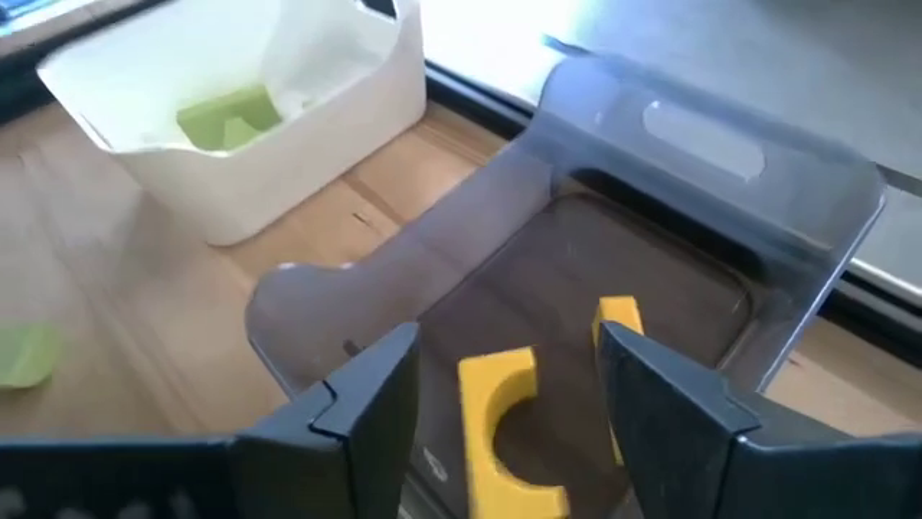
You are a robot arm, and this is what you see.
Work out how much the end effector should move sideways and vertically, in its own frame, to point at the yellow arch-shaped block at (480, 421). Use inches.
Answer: 0.3 inches to the left / 2.3 inches down
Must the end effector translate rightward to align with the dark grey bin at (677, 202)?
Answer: yes
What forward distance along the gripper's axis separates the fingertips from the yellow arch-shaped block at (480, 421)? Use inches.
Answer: 1.7 inches
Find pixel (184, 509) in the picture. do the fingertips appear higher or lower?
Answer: higher
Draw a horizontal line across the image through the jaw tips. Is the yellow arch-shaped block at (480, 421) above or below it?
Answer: below
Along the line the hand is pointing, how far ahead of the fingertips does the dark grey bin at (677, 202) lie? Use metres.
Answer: 0.141 metres
